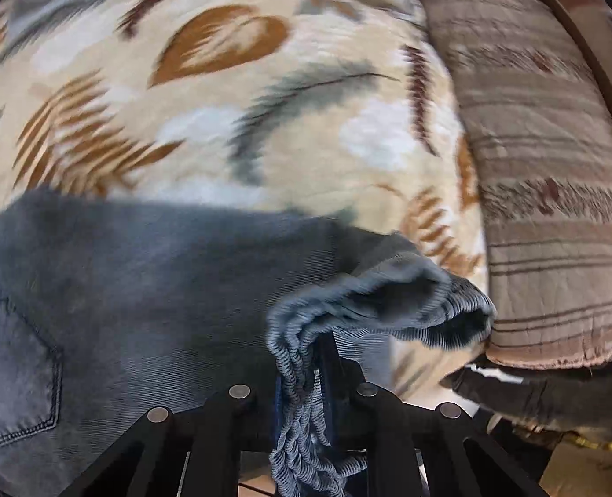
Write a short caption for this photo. A robot-style gripper grasps grey denim on a leaf-print cover.
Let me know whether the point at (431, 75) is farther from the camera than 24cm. Yes
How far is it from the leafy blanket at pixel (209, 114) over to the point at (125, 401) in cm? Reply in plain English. They're about 24.3cm apart.
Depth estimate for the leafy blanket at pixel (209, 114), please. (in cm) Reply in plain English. Close to 22.1cm.
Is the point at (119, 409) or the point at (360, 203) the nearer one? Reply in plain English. The point at (119, 409), it seems.
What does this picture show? A dark gripper holds a bunched-up part of a grey denim garment lying on a cream cover with a leaf pattern, next to a brown striped fabric.
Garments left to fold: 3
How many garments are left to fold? 3 garments
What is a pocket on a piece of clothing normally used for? It is used for carrying small items.
